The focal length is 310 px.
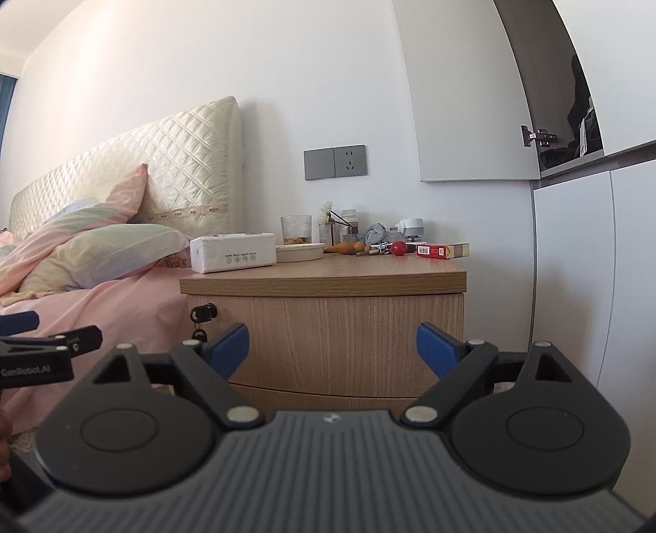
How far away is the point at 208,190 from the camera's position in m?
0.733

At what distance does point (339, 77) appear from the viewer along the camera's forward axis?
0.769 metres

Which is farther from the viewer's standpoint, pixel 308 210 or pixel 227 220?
pixel 308 210

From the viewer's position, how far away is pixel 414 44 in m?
0.694

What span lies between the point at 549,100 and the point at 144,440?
3.251 ft

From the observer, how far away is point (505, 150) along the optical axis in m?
0.677

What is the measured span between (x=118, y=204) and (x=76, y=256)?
31.4cm

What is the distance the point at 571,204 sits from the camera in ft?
1.628

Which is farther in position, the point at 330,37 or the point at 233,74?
the point at 233,74

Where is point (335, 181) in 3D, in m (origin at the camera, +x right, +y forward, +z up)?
(0.007, 0.801, 0.194)

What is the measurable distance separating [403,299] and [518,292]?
57.5 cm

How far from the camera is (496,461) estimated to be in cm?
3.8

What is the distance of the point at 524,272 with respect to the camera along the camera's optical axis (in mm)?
716

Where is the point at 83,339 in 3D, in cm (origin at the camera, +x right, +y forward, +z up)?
(-17.6, 15.6, -6.1)

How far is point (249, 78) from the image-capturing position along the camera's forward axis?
82.0 cm

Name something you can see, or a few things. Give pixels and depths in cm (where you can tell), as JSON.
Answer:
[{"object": "wooden nightstand", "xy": [328, 279], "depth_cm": 35.6}, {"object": "shallow dish", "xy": [299, 251], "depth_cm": 57.8}, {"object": "red box", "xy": [443, 250], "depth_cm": 45.2}, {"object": "glass", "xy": [296, 230]}, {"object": "red ball", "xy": [399, 247], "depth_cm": 56.2}, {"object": "white tissue pack", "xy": [234, 252], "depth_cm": 47.2}]

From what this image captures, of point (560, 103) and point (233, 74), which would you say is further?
point (233, 74)

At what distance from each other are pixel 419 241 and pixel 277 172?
1.405 feet
